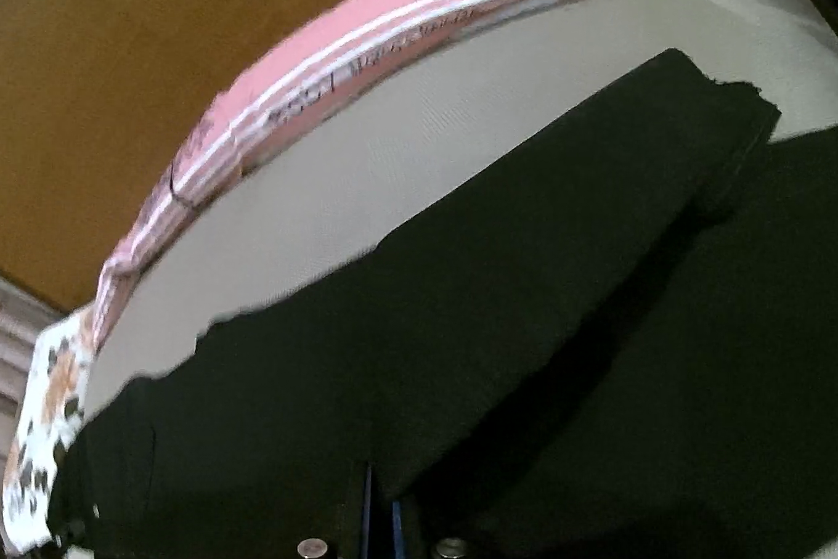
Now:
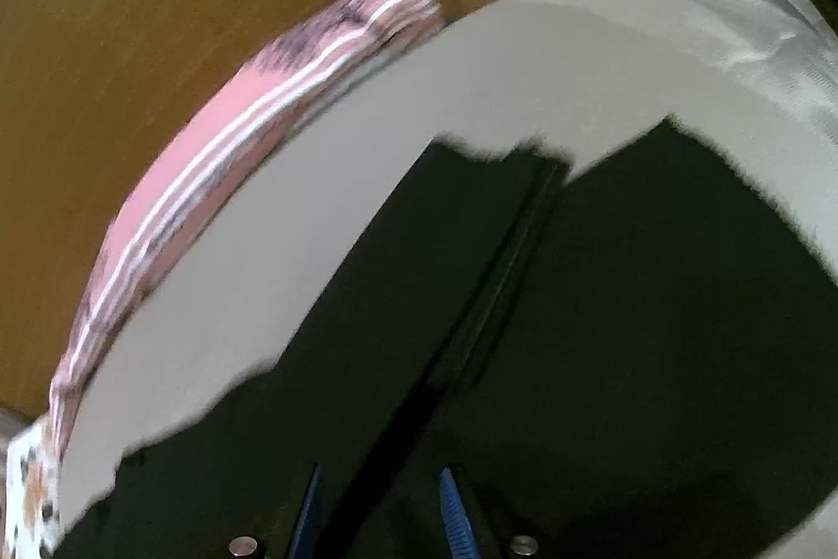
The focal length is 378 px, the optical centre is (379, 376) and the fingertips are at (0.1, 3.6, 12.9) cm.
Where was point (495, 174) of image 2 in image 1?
[722, 94]
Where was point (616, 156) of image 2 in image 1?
[806, 138]
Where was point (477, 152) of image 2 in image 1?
[705, 72]
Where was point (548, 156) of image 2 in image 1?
[765, 99]
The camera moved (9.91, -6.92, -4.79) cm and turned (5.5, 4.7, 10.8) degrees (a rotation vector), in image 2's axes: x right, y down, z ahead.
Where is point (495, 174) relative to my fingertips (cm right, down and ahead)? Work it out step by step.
Same point in image 1: (722, 94)
Lens distortion: too large to triangulate
Depth by eye ≈ 18.6 cm
Right of the camera ≈ 6.6 cm
Down from the camera ≈ -11.5 cm
Offset = (right, down, depth) - fingertips = (6.6, -11.5, 18.6) - (0.1, 3.6, 12.9) = (6.5, -15.1, 5.7) cm
Between the fingers? no
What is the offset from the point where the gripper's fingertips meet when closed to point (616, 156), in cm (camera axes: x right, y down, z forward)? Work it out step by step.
Same point in image 1: (806, 138)
Lens distortion: too large to triangulate
Depth by eye ≈ 15.0 cm
Right of the camera ≈ 12.9 cm
Down from the camera ≈ -12.0 cm
Offset = (right, down, depth) - fingertips = (12.9, -12.0, 15.0) - (0.1, 3.6, 12.9) = (12.8, -15.6, 2.1) cm
Between the fingers? no
